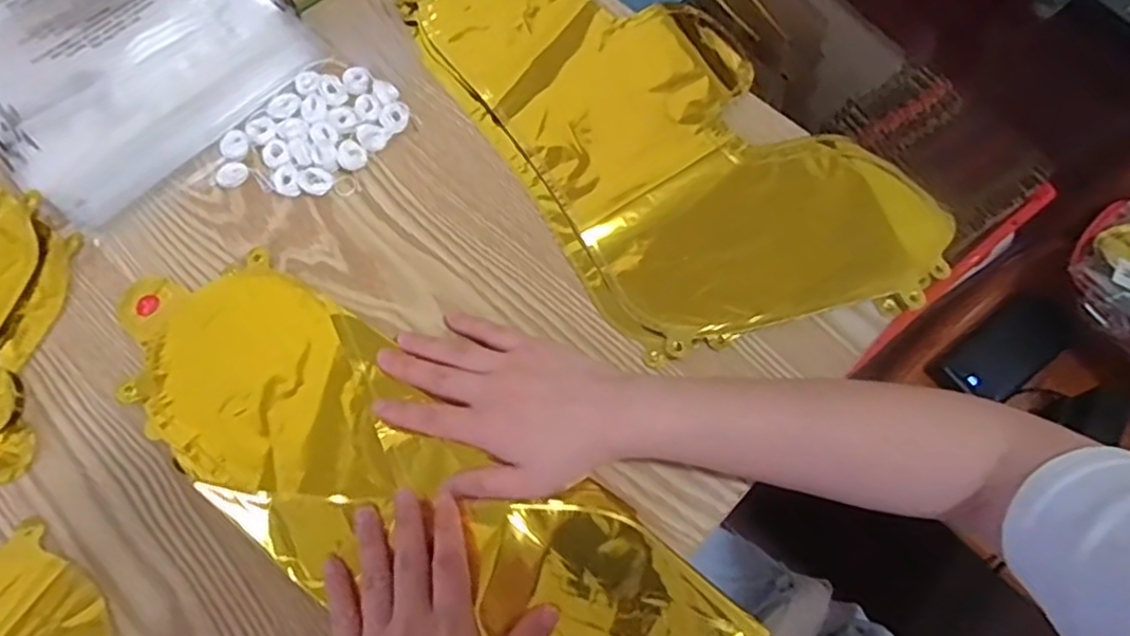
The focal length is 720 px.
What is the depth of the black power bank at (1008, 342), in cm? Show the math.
Edges: (942, 387), (1051, 301)
Physical span ≈ 15.2 cm
Span in the image = √((1051 − 942)² + (387 − 301)²) = 139 px
Distance from the camera = focal length × physical span ÷ span in the image = 720 × 15.2 ÷ 139 = 78.7 cm
